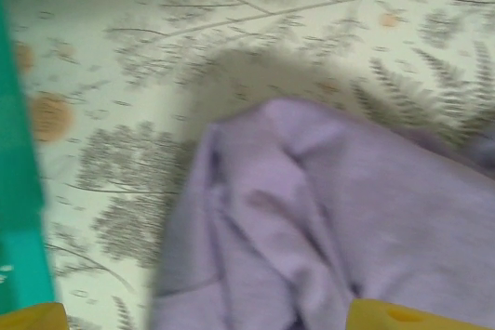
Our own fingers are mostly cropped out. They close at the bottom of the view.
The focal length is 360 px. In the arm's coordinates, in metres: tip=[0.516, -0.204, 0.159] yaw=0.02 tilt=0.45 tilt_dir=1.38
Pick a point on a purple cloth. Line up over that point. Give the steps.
Purple cloth: pixel (318, 240)
Spot straight below the gripper: (186, 243)
Gap right in the picture ≈ 0.070 m
Gap up in the picture ≈ 0.002 m
Picture right, in the arm's axes = (cos(yaw), sin(yaw)) = (cos(0.02), sin(0.02)) = (1.000, 0.020)
Picture up, in the arm's axes = (-sin(yaw), cos(yaw)) = (-0.020, 1.000)
Move = gap right · picture right + gap up · picture up = 0.070 · (1.000, 0.020) + 0.002 · (-0.020, 1.000) = (0.070, 0.003) m
New position = tip + move = (0.516, -0.204) + (0.070, 0.003) = (0.586, -0.201) m
Distance to move = √(0.070² + 0.003²) = 0.070 m
Lined up before the move (within 0.02 m)? 0.070 ≥ 0.02, so no
